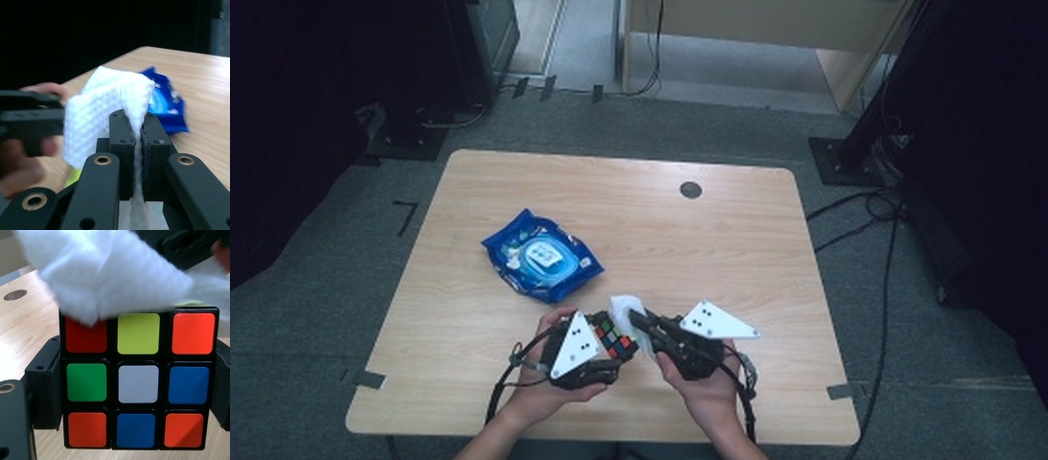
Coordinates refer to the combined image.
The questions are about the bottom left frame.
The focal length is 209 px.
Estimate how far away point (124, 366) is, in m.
0.081
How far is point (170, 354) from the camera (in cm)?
8.0
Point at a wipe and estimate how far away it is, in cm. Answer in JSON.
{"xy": [113, 270], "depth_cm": 8.2}
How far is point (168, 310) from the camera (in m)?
0.077
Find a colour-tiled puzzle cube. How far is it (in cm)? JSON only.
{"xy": [138, 381], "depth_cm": 8.1}
